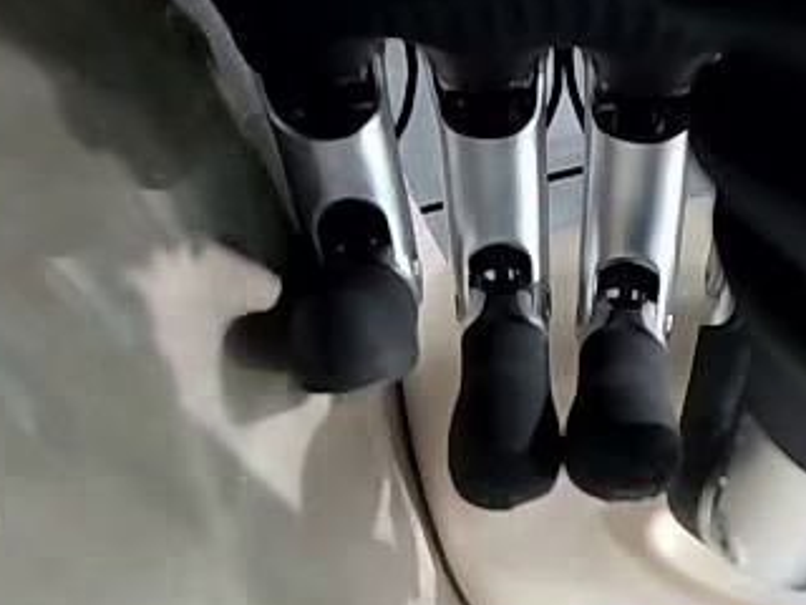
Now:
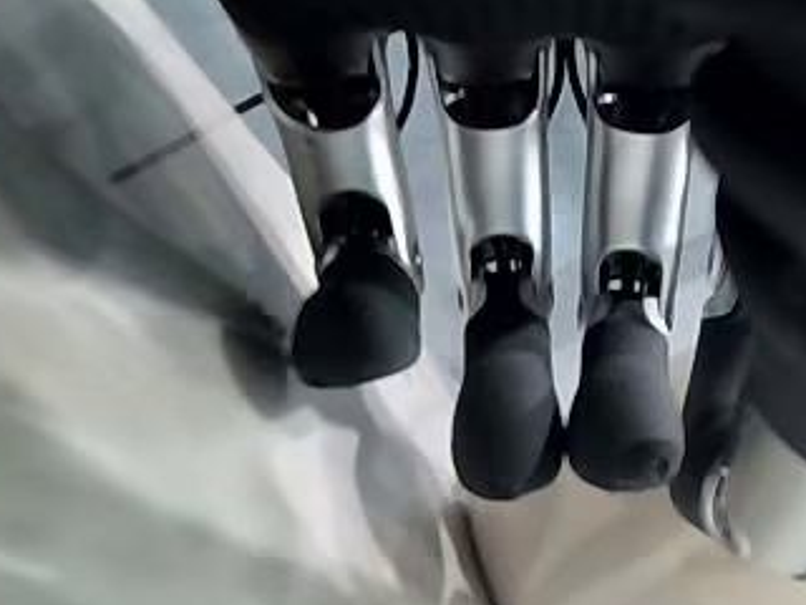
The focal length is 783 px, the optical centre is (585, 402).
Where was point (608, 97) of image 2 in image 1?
on the gripper
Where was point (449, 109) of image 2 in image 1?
on the gripper
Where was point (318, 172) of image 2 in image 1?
on the gripper
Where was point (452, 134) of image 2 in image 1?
on the gripper
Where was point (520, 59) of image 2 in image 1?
on the gripper
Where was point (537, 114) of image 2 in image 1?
on the gripper
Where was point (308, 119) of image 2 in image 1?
on the gripper
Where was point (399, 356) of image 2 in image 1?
on the gripper
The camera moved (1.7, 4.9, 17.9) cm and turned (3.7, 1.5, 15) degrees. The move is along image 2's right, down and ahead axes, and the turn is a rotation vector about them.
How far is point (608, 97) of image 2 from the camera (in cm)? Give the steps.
Same point in image 1: it moves with the camera, so can't triangulate
Estimated depth ≈ 11.6 cm
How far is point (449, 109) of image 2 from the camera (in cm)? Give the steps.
Same point in image 1: it moves with the camera, so can't triangulate
Estimated depth ≈ 12.7 cm
